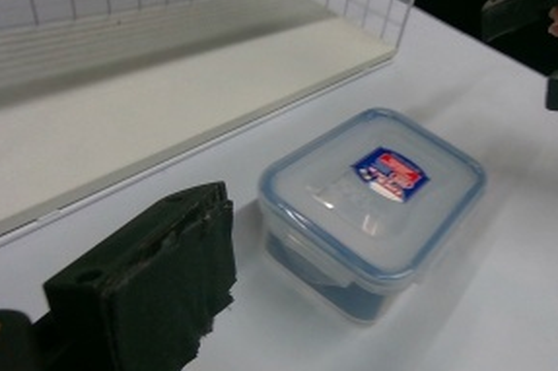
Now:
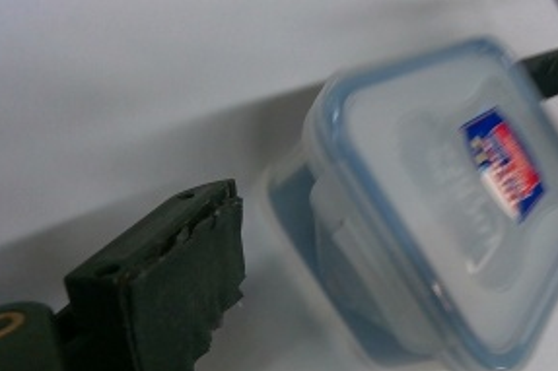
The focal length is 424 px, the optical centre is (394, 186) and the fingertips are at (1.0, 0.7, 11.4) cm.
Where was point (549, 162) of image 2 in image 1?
[431, 162]
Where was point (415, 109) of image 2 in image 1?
[319, 167]
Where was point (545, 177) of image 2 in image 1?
[426, 173]
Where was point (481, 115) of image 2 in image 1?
[367, 154]
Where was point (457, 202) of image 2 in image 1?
[353, 204]
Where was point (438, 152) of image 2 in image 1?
[336, 183]
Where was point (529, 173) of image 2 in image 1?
[412, 174]
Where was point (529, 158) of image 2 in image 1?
[412, 165]
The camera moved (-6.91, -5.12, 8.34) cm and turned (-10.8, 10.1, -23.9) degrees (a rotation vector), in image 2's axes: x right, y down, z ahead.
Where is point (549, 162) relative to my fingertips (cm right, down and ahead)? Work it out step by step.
In image 1: (431, 162)
Lens distortion: small
Without the rotation = (431, 162) rotated by (10.8, -10.1, 23.9) degrees = (382, 84)
Disparity in x = 382 − 549 = -167 px
Pixels from centre = 382 − 394 = -12 px
Depth = (focal length × move right − pixels from centre × move ahead) / disparity = (424 × (-6.91) − (-12) × 8.34) / (-167) = (-2929.84 − (-100.08)) / (-167) = -2829.76 / (-167) = 16.9 cm
Right of the camera = (x − centre x) × depth / focal length = (549 − 394) × 16.9 / 424 = 6.2 cm
Down from the camera = (y − centre y) × depth / focal length = (162 − 186) × 16.9 / 424 = -1.0 cm
Offset = (right, down, depth) − fingertips = (6.2, -1.0, 16.9) − (1.0, 0.7, 11.4) = (5.2, -1.7, 5.5) cm
Between the fingers? no
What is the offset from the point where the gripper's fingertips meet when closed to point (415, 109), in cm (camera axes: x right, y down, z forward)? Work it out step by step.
In image 1: (319, 167)
Lens distortion: small
Without the rotation = (319, 167) rotated by (10.8, -10.1, 23.9) degrees = (270, 37)
Disparity in x = 270 − 415 = -145 px
Pixels from centre = 270 − 394 = -124 px
Depth = (focal length × move right − pixels from centre × move ahead) / disparity = (424 × (-6.91) − (-124) × 8.34) / (-145) = (-2929.84 − (-1034.16)) / (-145) = -1895.68 / (-145) = 13.1 cm
Right of the camera = (x − centre x) × depth / focal length = (415 − 394) × 13.1 / 424 = 0.6 cm
Down from the camera = (y − centre y) × depth / focal length = (109 − 186) × 13.1 / 424 = -2.4 cm
Offset = (right, down, depth) − fingertips = (0.6, -2.4, 13.1) − (1.0, 0.7, 11.4) = (-0.4, -3.1, 1.7) cm
Between the fingers? no
